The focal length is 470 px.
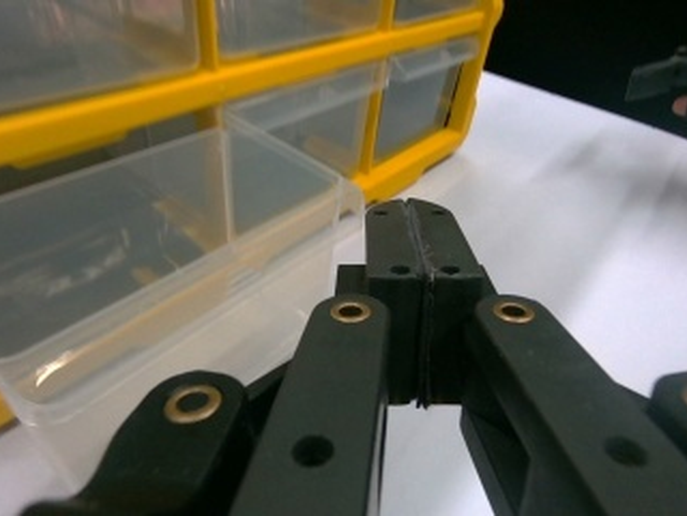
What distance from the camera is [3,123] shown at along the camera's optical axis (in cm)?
14.9

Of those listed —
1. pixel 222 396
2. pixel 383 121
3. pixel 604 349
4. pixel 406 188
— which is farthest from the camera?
pixel 406 188

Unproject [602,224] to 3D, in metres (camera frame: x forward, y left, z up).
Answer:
(0.359, -0.207, 0.027)

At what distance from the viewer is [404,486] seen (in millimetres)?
190

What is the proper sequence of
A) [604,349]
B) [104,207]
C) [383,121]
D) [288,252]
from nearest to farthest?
[288,252]
[104,207]
[604,349]
[383,121]

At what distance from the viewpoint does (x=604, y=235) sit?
348 millimetres

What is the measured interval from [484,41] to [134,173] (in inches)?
11.22

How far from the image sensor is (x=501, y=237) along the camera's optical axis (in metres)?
0.333

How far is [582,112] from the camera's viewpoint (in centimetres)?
53.9

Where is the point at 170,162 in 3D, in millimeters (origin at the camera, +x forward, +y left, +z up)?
(194, 70, 39)

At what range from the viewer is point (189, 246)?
0.236 meters

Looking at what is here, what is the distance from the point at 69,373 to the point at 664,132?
2.032 ft

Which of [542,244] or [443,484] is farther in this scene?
[542,244]

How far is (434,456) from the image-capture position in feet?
0.660

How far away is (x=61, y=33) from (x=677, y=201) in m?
0.462

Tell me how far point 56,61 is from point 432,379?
155 mm

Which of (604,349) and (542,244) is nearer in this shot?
(604,349)

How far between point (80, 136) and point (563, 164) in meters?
0.406

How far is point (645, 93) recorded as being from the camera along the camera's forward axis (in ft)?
1.212

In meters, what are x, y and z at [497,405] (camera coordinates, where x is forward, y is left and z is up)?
(0.074, -0.025, -0.024)

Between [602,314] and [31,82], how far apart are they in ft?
0.994

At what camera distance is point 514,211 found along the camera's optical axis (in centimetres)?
36.2

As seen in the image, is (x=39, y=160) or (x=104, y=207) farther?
(x=104, y=207)
